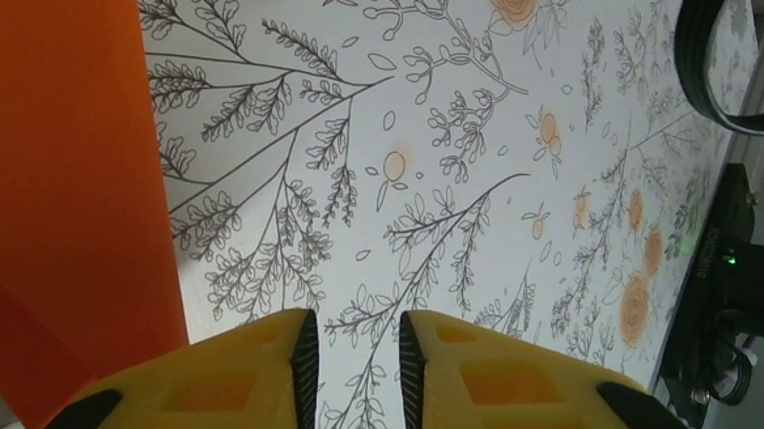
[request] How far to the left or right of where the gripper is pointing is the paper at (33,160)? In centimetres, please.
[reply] left 5.9 cm
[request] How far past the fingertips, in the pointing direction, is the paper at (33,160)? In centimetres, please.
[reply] 1.1 cm
